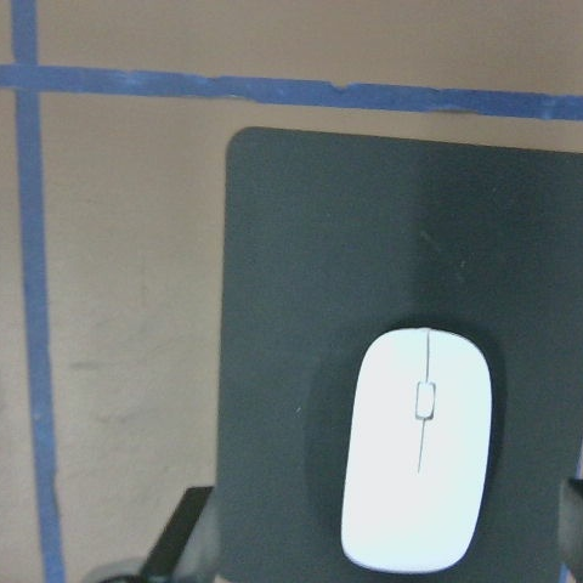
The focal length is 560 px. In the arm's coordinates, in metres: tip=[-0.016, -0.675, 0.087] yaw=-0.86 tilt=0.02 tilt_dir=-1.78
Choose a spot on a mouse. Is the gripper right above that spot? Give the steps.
Mouse: at (415, 474)
Spot straight below the gripper: (372, 420)
Offset right in the picture ~ 0.017 m
Offset up in the picture ~ -0.024 m
Picture right, in the arm's axes = (cos(yaw), sin(yaw)) = (cos(-0.86), sin(-0.86)) = (0.652, -0.758)
Picture up, in the arm's axes = (-sin(yaw), cos(yaw)) = (0.758, 0.652)
Move = offset right * picture right + offset up * picture up = 0.017 * (0.652, -0.758) + (-0.024) * (0.758, 0.652) = (-0.007, -0.029) m
Target = tip + move = (-0.016, -0.675) + (-0.007, -0.029) = (-0.023, -0.704) m
Distance to move = sqrt((-0.007)**2 + (-0.029)**2) = 0.030 m
Lined up (within 0.02 m)? 0.030 >= 0.02, so no
